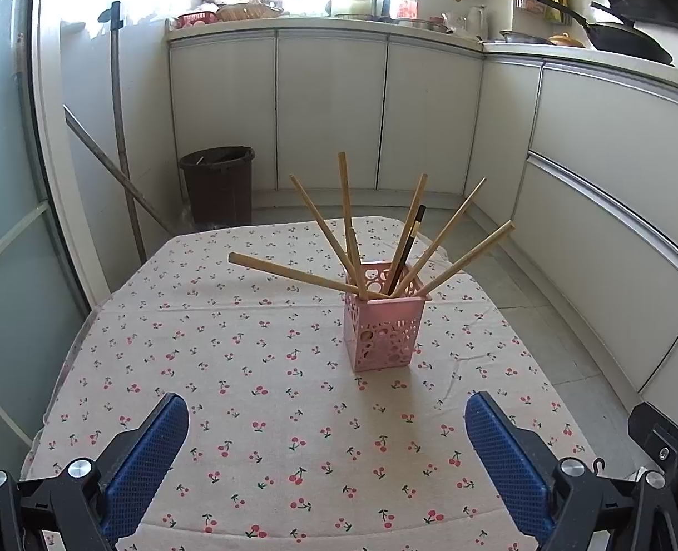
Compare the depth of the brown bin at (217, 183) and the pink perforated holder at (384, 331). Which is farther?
brown bin
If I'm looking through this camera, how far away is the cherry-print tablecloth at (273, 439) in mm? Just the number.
300
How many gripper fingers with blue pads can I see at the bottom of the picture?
There are two gripper fingers with blue pads.
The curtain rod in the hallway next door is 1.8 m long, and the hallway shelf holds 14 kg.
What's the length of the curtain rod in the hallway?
1.8 m
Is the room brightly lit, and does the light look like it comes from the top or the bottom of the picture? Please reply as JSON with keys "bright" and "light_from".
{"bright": true, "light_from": "top"}
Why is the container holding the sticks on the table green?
The container holding the sticks is actually pink, not green.
